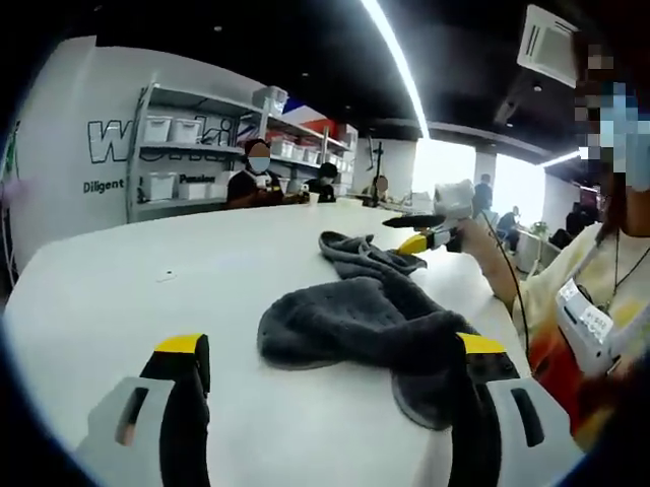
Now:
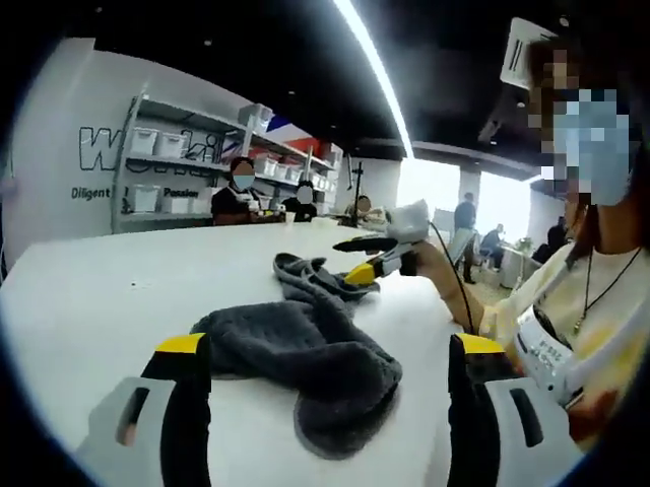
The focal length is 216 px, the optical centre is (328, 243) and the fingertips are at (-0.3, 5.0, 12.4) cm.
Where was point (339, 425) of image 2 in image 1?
[440, 396]
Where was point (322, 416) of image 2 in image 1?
[428, 387]
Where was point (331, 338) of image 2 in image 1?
[410, 312]
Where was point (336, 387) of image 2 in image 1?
[435, 358]
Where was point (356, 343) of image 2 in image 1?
[450, 312]
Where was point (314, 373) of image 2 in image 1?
[416, 346]
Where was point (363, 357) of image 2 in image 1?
[458, 325]
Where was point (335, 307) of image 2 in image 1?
[407, 282]
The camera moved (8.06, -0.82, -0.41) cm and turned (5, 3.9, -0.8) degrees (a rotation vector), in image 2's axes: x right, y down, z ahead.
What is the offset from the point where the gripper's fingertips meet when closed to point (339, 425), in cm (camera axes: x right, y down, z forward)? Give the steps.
In image 1: (440, 396)
Lens distortion: too large to triangulate
Estimated depth ~ 13.1 cm
Right of the camera ~ 0.9 cm
Down from the camera ~ 15.2 cm
From the fingertips = (right, down, depth) - fingertips = (0.9, 15.2, 13.1) - (-0.3, 5.0, 12.4) = (1.2, 10.2, 0.7) cm
Between the fingers? no
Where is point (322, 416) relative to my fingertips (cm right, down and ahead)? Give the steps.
In image 1: (428, 387)
Lens distortion: too large to triangulate
Estimated depth ~ 13.9 cm
Right of the camera ~ -0.5 cm
Down from the camera ~ 14.7 cm
From the fingertips = (right, down, depth) - fingertips = (-0.5, 14.7, 13.9) - (-0.3, 5.0, 12.4) = (-0.2, 9.7, 1.5) cm
Between the fingers? no
